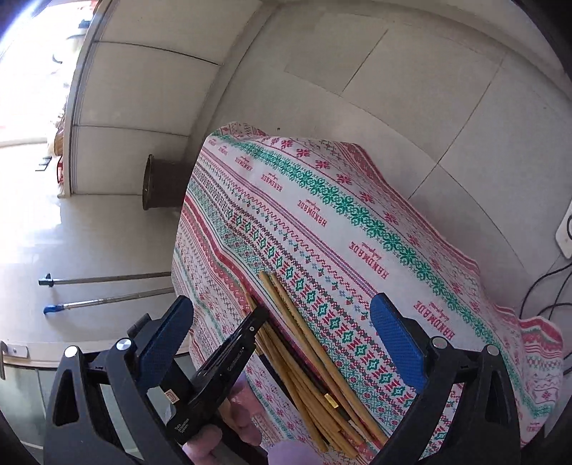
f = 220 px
Depth-wise, of pixel (296, 319) and pixel (383, 400), the nearer is pixel (383, 400).
From the viewpoint of this photo, pixel (168, 77) is 26.8 inches away.
The depth at pixel (429, 200) is 13.1 inches.
The real-world distance between pixel (451, 277) and pixel (429, 200) is approximately 9.7 inches.
The estimated depth of pixel (451, 277) from the camera is 5.7 inches.
